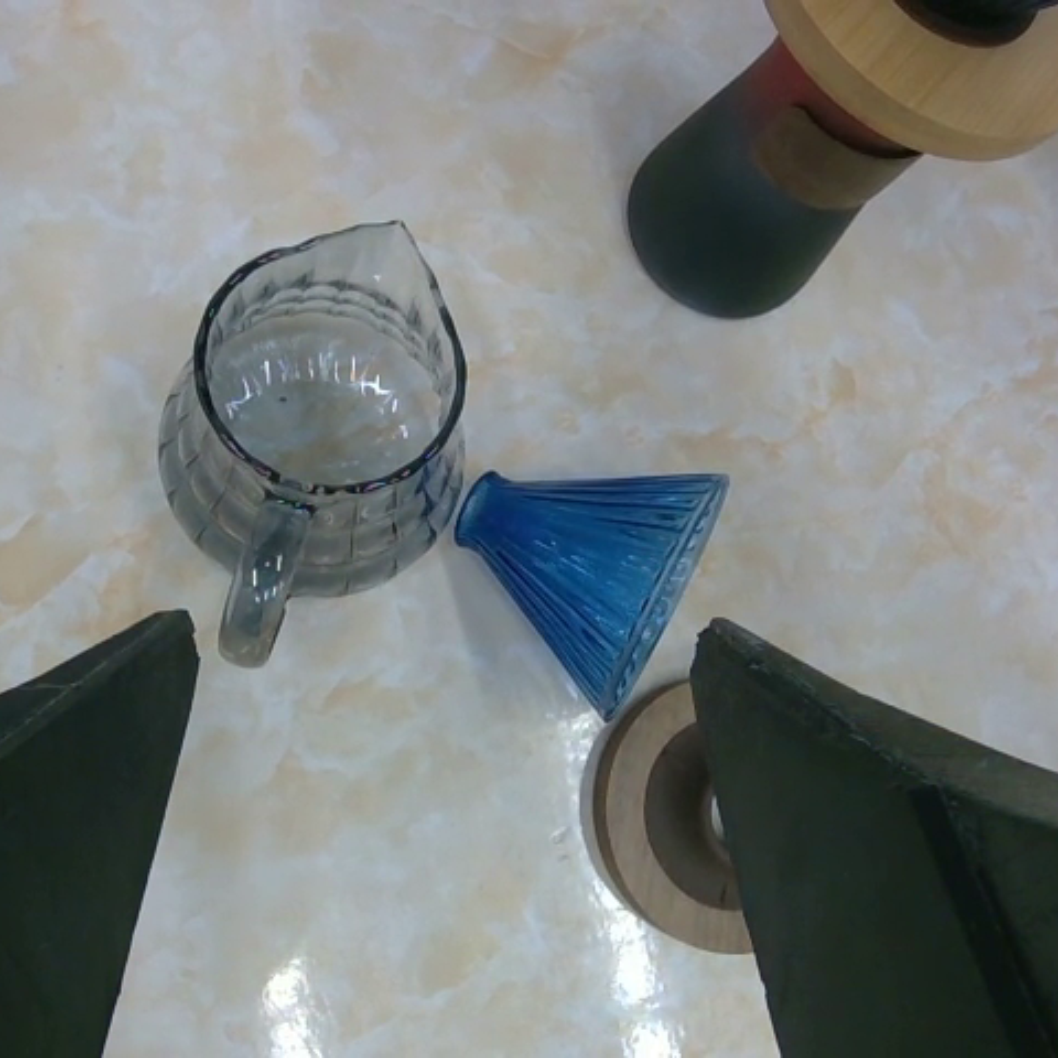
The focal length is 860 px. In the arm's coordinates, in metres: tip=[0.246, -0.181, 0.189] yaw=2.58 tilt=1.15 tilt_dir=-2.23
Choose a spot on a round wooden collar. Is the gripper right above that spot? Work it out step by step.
Round wooden collar: pixel (946, 98)
Spot straight below the gripper: (337, 708)
Gap right in the image ≈ 0.154 m
Gap up in the image ≈ 0.163 m
Image right, in the arm's axes = (cos(yaw), sin(yaw)) = (cos(2.58), sin(2.58)) = (-0.846, 0.533)
Image up, in the arm's axes = (-sin(yaw), cos(yaw)) = (-0.533, -0.846)
Move = gap right × image right + gap up × image up = 0.154 × (-0.846, 0.533) + 0.163 × (-0.533, -0.846) = (-0.217, -0.056) m
Target = tip + move = (0.246, -0.181) + (-0.217, -0.056) = (0.029, -0.237) m
Distance to move = √((-0.217)² + (-0.056)²) = 0.224 m
Lined up (within 0.02 m)? 0.224 ≥ 0.02, so no
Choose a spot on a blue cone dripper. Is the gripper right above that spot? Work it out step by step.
Blue cone dripper: pixel (594, 560)
Spot straight below the gripper: (337, 708)
Gap right in the image ≈ 0.076 m
Gap up in the image ≈ 0.044 m
Image right, in the arm's axes = (cos(yaw), sin(yaw)) = (cos(2.58), sin(2.58)) = (-0.846, 0.533)
Image up, in the arm's axes = (-sin(yaw), cos(yaw)) = (-0.533, -0.846)
Move = gap right × image right + gap up × image up = 0.076 × (-0.846, 0.533) + 0.044 × (-0.533, -0.846) = (-0.088, 0.003) m
Target = tip + move = (0.246, -0.181) + (-0.088, 0.003) = (0.158, -0.178) m
Distance to move = √((-0.088)² + 0.003²) = 0.088 m
Lined up (within 0.02 m)? 0.088 ≥ 0.02, so no
